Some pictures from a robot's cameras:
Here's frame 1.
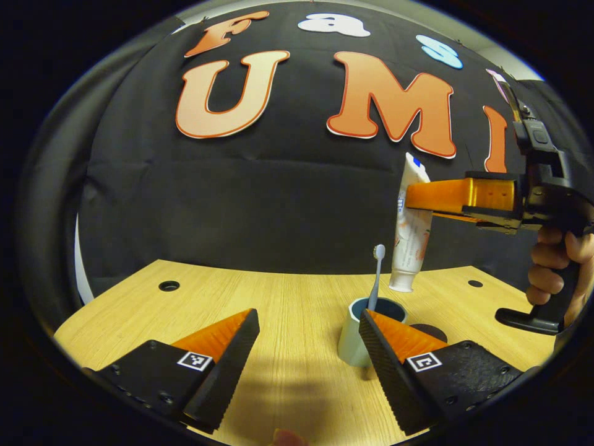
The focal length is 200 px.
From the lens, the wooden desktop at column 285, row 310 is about 0.35 m away.
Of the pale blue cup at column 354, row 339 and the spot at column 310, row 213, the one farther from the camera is the spot at column 310, row 213.
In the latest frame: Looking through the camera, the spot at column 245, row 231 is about 0.50 m away.
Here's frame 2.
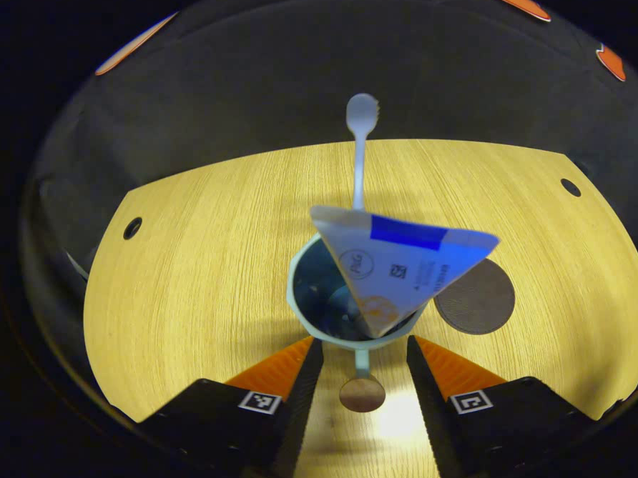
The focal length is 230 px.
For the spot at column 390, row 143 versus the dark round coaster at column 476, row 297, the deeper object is the spot at column 390, row 143.
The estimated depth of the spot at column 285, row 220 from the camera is 0.31 m.
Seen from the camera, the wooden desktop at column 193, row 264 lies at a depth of 0.29 m.
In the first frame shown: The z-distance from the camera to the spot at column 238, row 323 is 0.12 m.
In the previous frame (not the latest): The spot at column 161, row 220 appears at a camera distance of 0.49 m.
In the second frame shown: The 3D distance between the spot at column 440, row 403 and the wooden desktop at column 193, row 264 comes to 0.33 m.
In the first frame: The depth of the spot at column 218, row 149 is 0.45 m.
